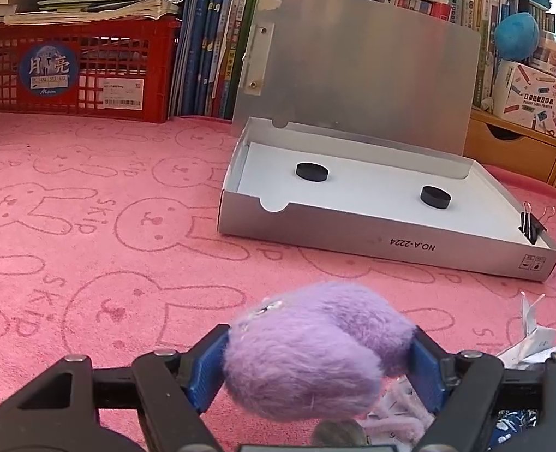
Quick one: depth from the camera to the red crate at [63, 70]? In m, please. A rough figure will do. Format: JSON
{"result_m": 0.49}

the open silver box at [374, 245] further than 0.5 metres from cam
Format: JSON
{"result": false}

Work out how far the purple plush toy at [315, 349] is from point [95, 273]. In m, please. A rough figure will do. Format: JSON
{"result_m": 0.18}

